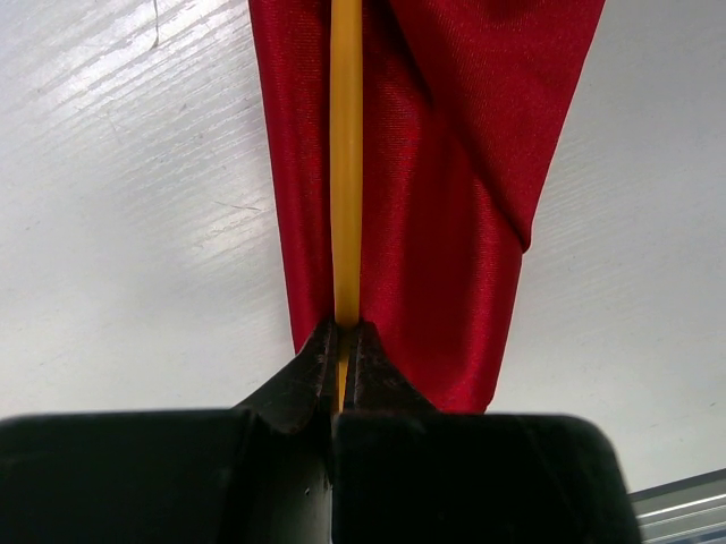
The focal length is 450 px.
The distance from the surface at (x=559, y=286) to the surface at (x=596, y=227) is 28 mm.
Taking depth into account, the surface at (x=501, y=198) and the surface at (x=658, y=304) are 106 mm apart.
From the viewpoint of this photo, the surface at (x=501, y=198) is 132 mm away.
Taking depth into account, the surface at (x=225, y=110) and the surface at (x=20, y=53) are 53 mm apart.
